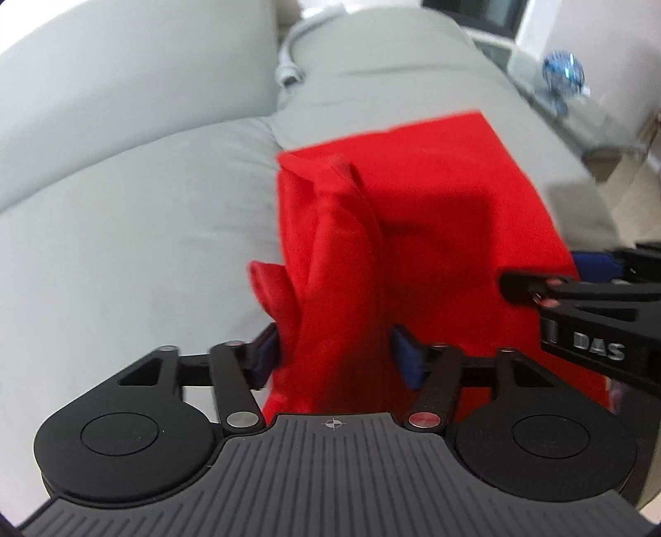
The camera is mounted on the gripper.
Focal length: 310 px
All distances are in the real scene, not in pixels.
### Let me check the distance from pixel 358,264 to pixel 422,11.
approx. 0.50 m

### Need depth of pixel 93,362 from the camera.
approx. 0.17 m

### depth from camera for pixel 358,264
approx. 0.14 m

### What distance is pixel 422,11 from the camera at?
approx. 0.38 m

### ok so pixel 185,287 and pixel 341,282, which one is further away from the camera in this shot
pixel 185,287

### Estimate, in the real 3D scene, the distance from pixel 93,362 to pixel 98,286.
approx. 0.07 m

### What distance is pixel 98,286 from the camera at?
approx. 0.21 m

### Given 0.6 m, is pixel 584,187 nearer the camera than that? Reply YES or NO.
YES

